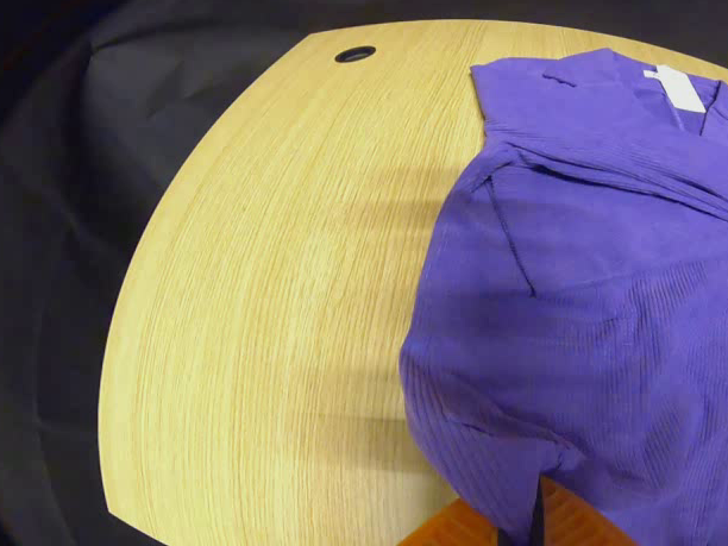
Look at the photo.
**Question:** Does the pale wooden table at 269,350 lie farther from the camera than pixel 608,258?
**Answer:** Yep

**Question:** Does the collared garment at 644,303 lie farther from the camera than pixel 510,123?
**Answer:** Nope

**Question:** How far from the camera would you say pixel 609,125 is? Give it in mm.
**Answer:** 293 mm or so.

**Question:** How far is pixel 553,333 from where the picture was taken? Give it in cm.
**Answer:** 22.2 cm.

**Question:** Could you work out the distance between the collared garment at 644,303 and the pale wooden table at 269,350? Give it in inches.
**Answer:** Somewhere around 11.1 in.

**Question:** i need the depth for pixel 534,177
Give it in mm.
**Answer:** Approximately 285 mm.

